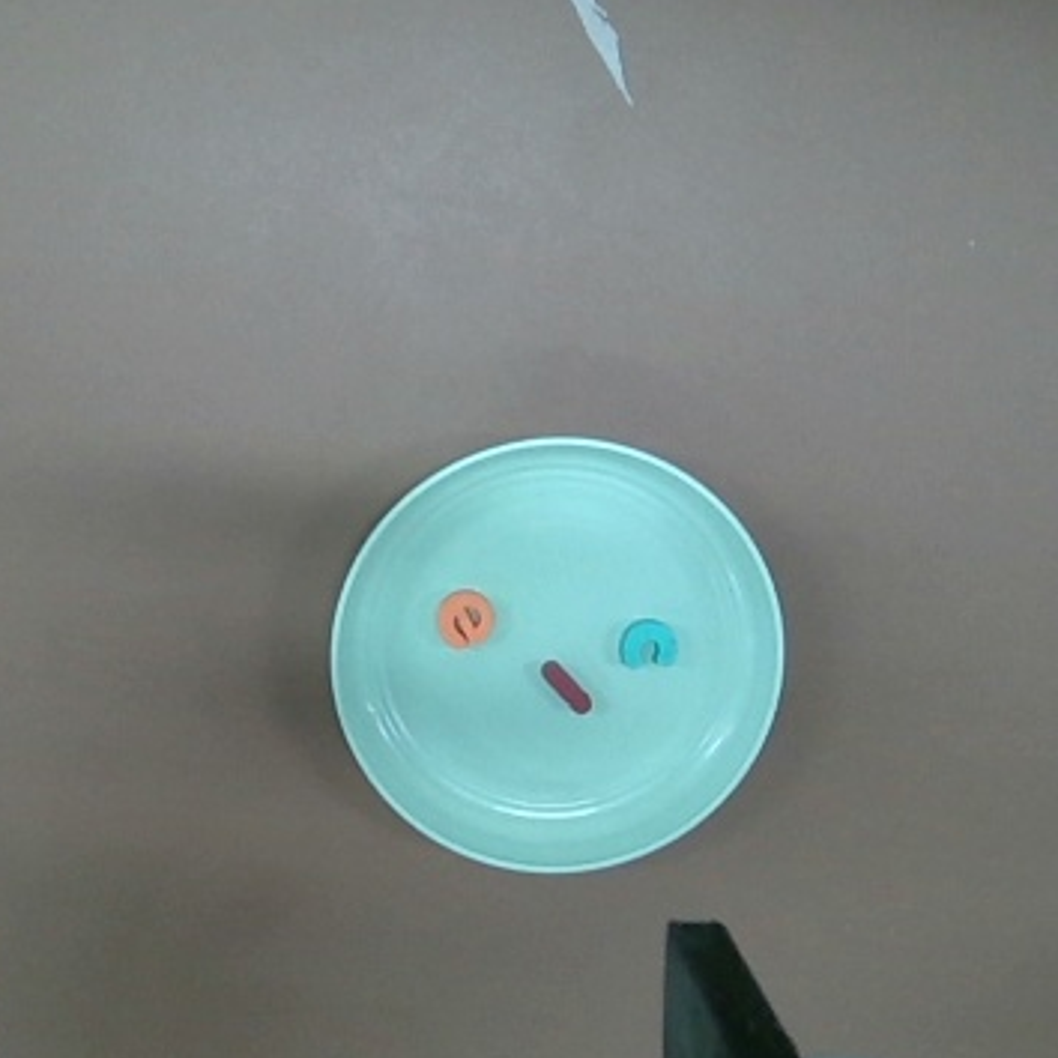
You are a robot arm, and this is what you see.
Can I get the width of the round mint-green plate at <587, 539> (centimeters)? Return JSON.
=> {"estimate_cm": 19.5}
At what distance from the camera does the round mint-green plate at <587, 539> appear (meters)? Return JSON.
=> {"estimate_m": 0.513}
